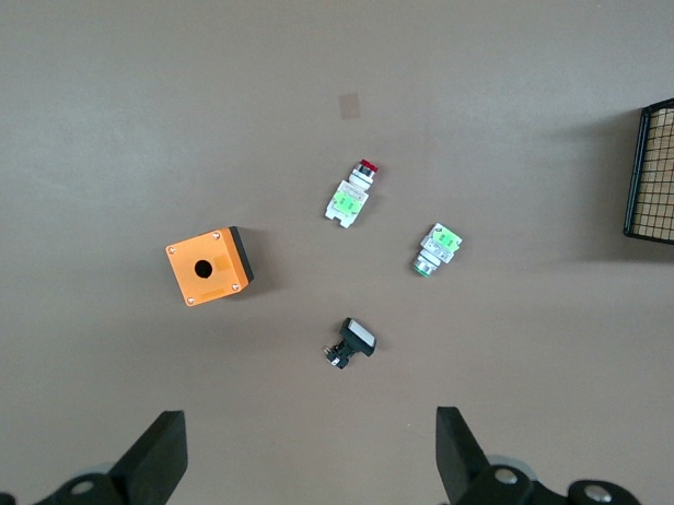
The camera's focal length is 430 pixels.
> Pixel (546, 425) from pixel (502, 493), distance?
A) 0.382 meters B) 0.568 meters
B
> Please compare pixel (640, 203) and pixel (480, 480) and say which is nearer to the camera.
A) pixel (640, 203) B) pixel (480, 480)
B
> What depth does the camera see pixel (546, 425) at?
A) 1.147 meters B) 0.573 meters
B
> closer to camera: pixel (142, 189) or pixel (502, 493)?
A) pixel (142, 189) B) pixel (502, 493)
B
